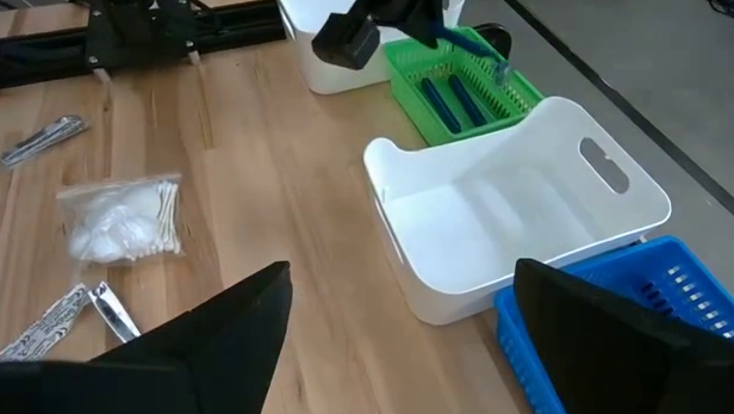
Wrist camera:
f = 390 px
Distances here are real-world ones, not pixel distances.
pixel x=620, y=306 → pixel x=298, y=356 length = 24.7 centimeters
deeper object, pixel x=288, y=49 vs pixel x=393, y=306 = pixel x=288, y=49
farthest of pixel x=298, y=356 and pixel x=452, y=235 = pixel x=452, y=235
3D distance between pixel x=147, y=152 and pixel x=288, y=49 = 22.2 centimeters
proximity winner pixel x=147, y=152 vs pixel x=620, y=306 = pixel x=620, y=306
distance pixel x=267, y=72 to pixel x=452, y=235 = 30.7 centimeters
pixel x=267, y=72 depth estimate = 47.7 centimeters
